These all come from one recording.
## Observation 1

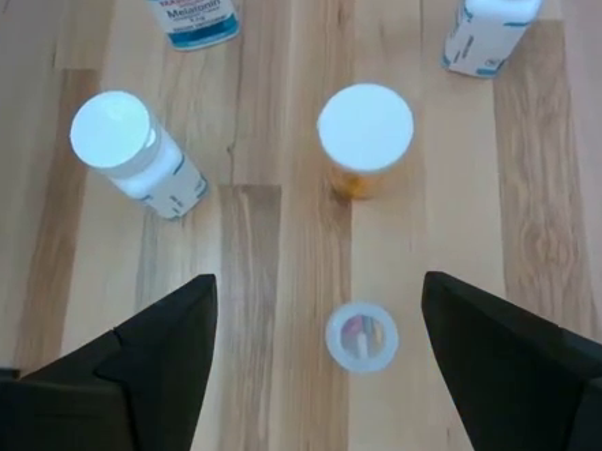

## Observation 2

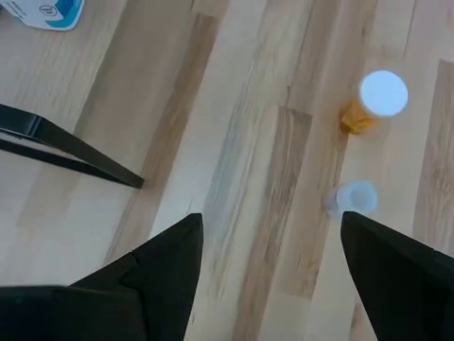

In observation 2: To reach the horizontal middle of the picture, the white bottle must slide right.
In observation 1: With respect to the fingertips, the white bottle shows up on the left side of the frame.
